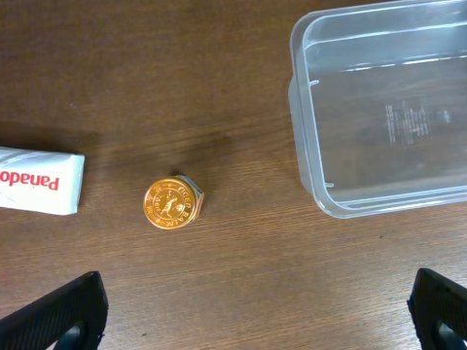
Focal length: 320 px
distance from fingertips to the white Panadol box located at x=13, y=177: 10.1 inches
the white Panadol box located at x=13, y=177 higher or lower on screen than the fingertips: higher
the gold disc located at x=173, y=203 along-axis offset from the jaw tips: 5.2 inches
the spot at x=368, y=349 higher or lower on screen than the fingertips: lower
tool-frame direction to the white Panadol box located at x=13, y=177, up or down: down
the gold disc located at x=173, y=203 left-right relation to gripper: left
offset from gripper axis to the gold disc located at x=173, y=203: left 2.6 inches, then down 2.0 inches
